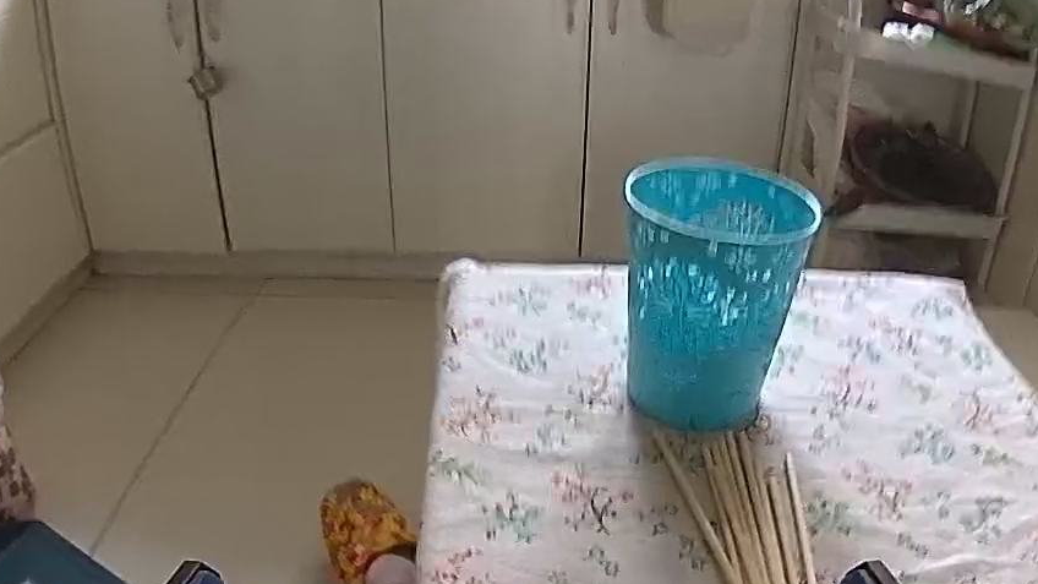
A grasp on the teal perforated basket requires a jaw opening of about 10.8 centimetres.
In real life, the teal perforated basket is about 19.3 centimetres long.
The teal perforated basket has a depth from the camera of 42.6 centimetres.
